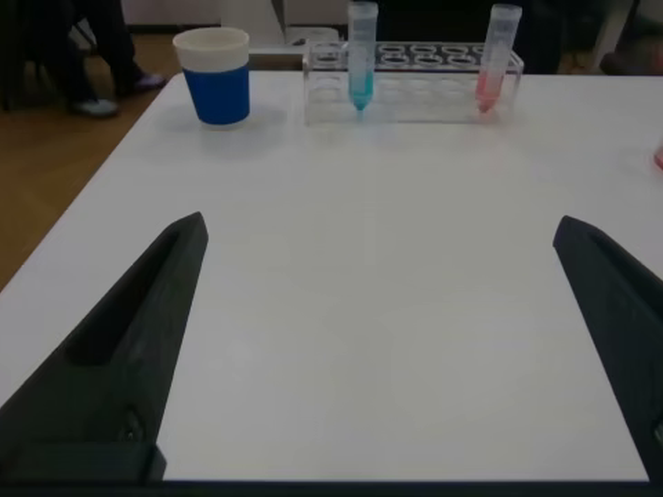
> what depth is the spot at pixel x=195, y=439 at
237mm
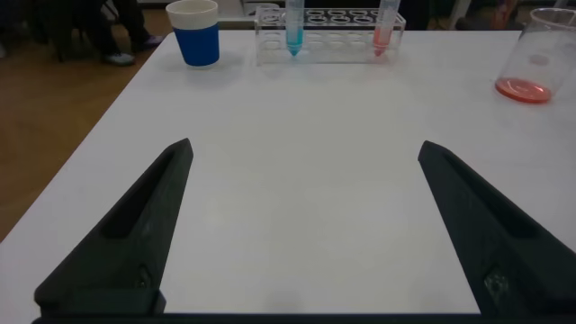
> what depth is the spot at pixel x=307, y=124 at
370mm
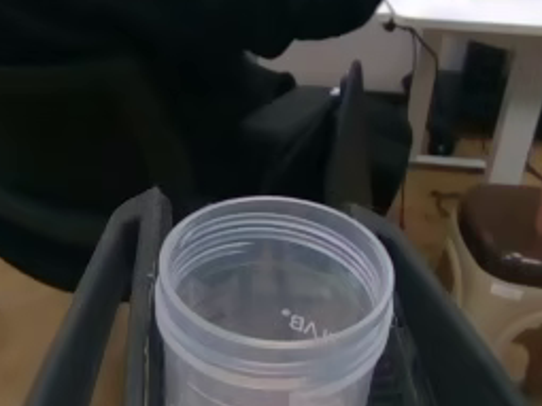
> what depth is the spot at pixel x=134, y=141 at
813mm
